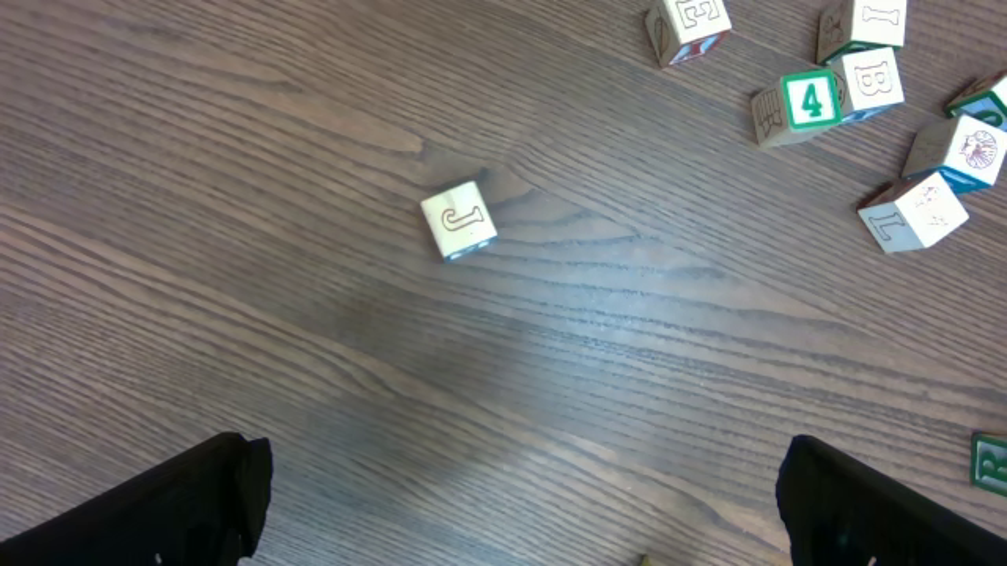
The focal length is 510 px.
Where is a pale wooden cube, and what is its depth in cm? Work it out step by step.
Location: (457, 213)
Endpoints: (446, 190), (472, 250)
Size in the image = √((472 - 446)² + (250 - 190)²) = 65 px
True size ≈ 3.2 cm
Depth = focal length × true size / size in the image = 510 × 3.2 / 65 = 25.1 cm
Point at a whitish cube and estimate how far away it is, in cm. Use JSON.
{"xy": [861, 24], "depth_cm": 27.1}
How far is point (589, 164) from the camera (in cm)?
29.1
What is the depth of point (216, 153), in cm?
28.0
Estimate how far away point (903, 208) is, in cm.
26.9
